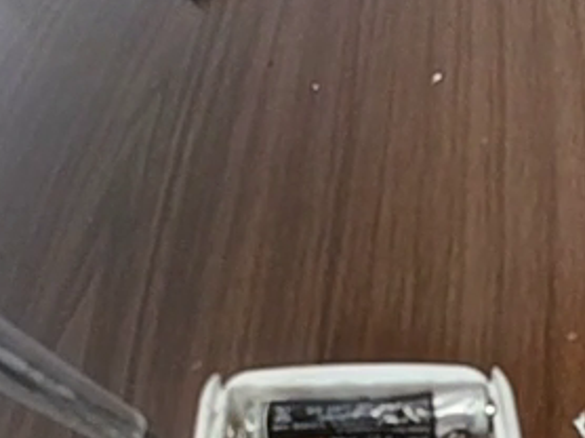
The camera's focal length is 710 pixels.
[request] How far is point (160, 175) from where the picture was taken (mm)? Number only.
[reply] 237
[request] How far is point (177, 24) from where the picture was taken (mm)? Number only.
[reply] 307
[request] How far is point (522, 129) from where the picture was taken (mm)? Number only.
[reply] 161
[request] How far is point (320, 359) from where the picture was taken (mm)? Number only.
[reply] 155
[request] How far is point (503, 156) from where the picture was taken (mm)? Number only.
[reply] 160
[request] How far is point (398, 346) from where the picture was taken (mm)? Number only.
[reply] 145
